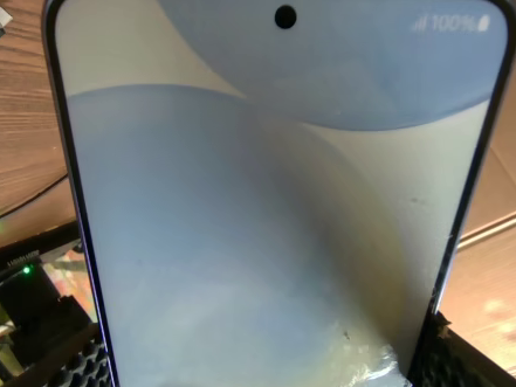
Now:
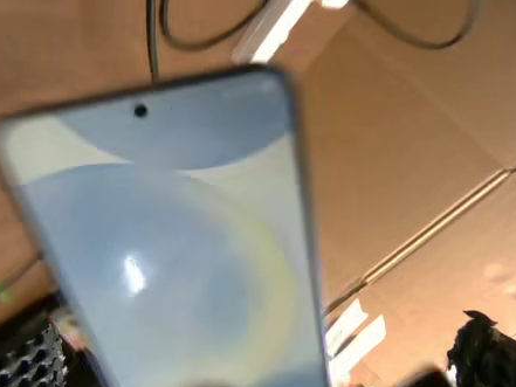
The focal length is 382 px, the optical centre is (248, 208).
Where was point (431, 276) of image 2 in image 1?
hidden
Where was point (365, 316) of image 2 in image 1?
hidden
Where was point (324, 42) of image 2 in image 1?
hidden
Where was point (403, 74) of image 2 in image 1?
hidden
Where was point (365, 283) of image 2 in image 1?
hidden
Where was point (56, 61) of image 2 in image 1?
out of view
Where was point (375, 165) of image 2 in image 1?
hidden
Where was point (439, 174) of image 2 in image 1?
hidden
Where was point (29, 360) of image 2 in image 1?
on the gripper
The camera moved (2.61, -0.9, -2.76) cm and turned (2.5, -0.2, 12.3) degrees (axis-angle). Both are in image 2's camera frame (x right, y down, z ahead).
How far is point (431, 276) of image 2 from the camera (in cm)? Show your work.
Match in image 1: hidden, so can't triangulate
Depth ≈ 86.9 cm
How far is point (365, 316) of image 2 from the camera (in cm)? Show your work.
Match in image 1: hidden, so can't triangulate
Depth ≈ 95.1 cm
